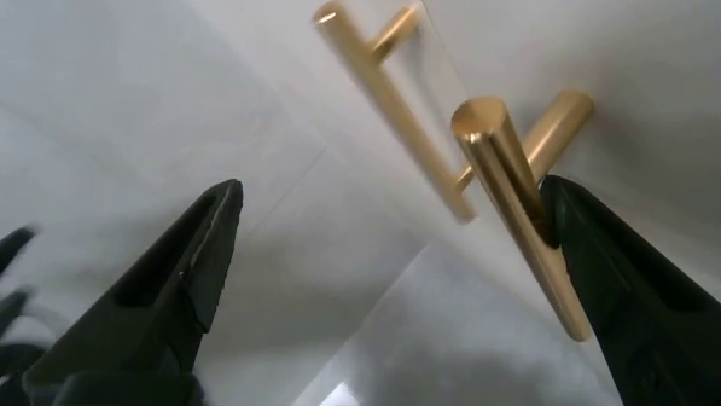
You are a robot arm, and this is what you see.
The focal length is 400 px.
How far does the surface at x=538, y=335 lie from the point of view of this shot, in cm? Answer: 70.0 cm
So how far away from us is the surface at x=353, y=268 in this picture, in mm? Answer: 801 mm
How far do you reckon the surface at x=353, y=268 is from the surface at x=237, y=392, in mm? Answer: 341 mm
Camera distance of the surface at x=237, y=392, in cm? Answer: 80.1 cm
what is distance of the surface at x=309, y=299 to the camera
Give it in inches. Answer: 30.6 in
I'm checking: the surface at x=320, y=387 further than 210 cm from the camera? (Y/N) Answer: N
